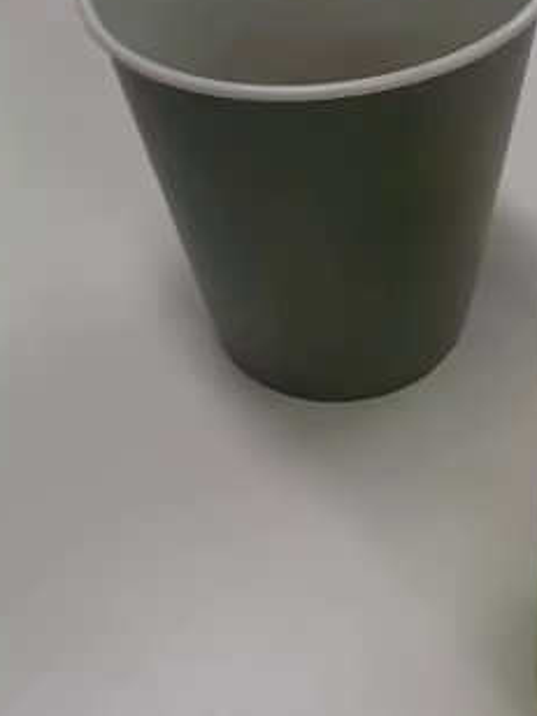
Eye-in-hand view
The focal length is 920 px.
The 3D distance between the surface at x=233, y=347 and the surface at x=24, y=670 comes to 201 mm.
Of the two, the surface at x=526, y=142 and the surface at x=384, y=459, the farther is the surface at x=526, y=142.
The camera depth at the surface at x=301, y=440 is 500 mm.
The depth of the surface at x=24, y=670 is 432 mm.
The distance between the lens and the surface at x=33, y=410 is 527 mm.
